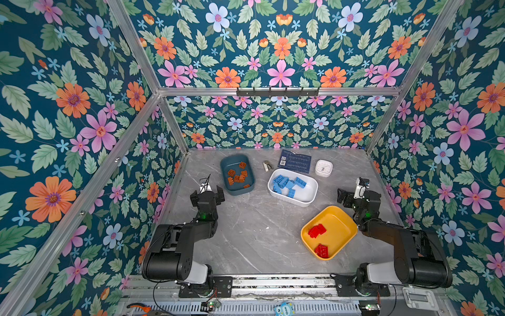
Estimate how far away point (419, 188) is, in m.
0.873
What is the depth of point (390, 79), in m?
0.920
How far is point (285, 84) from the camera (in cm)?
93.4
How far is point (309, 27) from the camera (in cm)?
75.0
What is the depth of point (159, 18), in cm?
72.9
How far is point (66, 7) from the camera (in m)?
0.545
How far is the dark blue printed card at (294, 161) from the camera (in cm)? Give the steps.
Physical size ~ 18.8 cm
Edge pixels: (279, 158), (310, 164)
Apparent size = sqrt((310 - 279)**2 + (164 - 158)**2) = 32 px
Focal length ~ 190 px
Distance from the camera = focal length * physical size / apparent size = 190 * 18.8 / 32 = 111.6 cm
